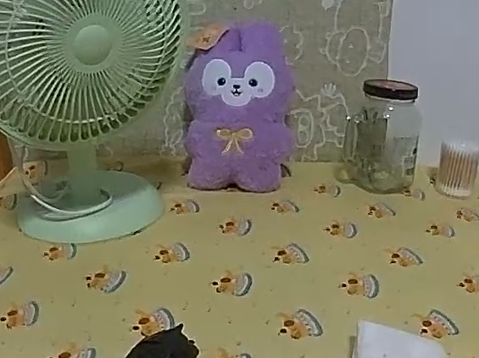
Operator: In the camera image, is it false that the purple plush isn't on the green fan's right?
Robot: yes
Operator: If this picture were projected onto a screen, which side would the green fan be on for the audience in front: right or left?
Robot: left
